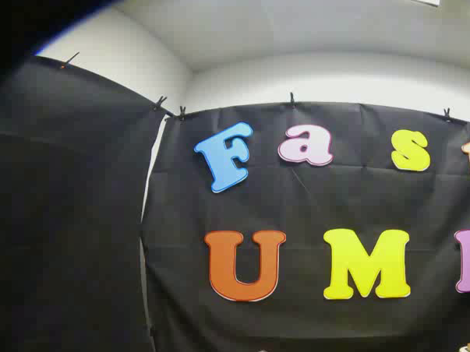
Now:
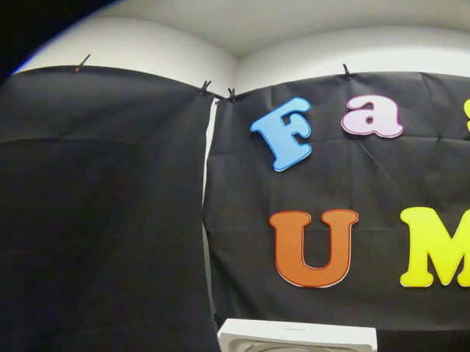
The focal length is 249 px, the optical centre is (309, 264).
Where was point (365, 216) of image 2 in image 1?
[292, 237]
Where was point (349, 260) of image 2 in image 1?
[277, 276]
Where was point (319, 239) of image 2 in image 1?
[250, 257]
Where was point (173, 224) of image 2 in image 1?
[115, 237]
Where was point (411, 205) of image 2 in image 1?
[333, 227]
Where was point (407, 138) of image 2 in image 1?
[334, 166]
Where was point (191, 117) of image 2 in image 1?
[141, 132]
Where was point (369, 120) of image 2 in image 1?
[303, 148]
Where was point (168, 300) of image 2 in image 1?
[109, 312]
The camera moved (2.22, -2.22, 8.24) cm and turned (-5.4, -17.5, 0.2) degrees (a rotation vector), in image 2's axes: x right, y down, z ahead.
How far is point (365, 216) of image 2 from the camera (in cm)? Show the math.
Match in image 1: (292, 237)
Lens distortion: too large to triangulate
Depth by eye ~ 80.9 cm
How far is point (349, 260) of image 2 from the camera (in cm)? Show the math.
Match in image 1: (277, 276)
Lens distortion: small
With the camera's turn undone = (277, 276) rotated by (5.4, 17.5, -0.2) degrees = (354, 252)
Shift in y = 252 - 260 = -8 px, too small to triangulate
Depth by eye ~ 83.2 cm
